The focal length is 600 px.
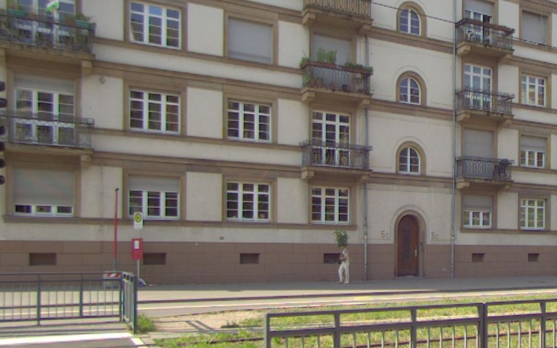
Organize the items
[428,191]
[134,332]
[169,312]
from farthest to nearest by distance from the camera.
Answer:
[428,191] > [169,312] > [134,332]

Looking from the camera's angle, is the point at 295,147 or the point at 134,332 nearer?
the point at 134,332

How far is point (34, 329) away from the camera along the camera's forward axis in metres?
10.6

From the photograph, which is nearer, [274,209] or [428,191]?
[274,209]

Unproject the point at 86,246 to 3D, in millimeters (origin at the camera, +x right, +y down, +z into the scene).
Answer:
(-6699, 2565, 23463)

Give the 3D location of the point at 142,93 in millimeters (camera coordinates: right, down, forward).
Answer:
(-4930, -2837, 24821)

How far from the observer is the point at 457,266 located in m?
28.3

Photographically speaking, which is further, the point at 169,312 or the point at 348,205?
the point at 348,205

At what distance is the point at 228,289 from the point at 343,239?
6567mm

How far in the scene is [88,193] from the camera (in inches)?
934

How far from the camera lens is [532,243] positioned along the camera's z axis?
2987 centimetres

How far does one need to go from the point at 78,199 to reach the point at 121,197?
55.7 inches

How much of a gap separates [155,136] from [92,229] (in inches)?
156

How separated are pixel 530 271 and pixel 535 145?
7.00 metres

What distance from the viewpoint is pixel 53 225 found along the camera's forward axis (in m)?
23.3

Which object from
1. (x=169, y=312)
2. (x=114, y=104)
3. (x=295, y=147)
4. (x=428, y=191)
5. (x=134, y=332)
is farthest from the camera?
(x=428, y=191)

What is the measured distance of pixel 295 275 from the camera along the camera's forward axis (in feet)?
82.3

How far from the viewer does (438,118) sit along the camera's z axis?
28.6 m

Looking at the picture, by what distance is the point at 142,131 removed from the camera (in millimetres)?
24445

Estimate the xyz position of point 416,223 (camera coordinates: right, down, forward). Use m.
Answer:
(6.52, 2.22, 28.05)

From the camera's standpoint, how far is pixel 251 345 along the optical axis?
889cm

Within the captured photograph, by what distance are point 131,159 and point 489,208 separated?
16817 mm

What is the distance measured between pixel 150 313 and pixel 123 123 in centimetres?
1261
